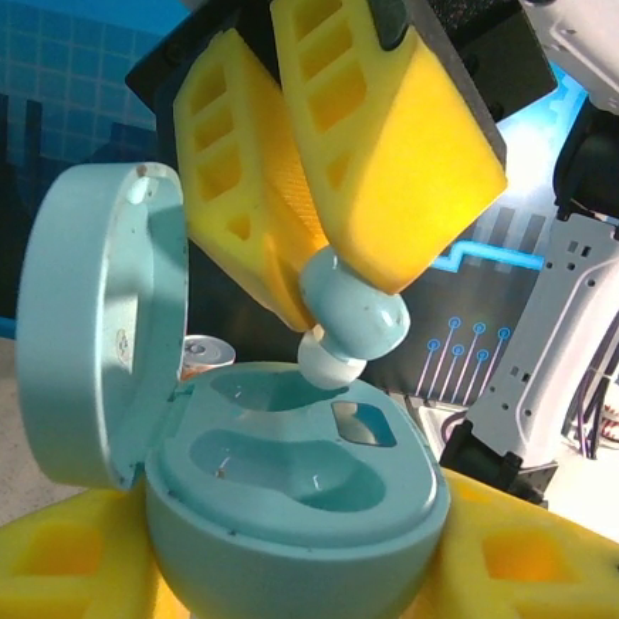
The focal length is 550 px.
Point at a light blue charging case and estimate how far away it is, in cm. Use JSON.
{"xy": [247, 545], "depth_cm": 5.6}
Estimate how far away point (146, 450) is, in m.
0.078
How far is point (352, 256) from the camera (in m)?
0.082
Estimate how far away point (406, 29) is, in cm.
8.4
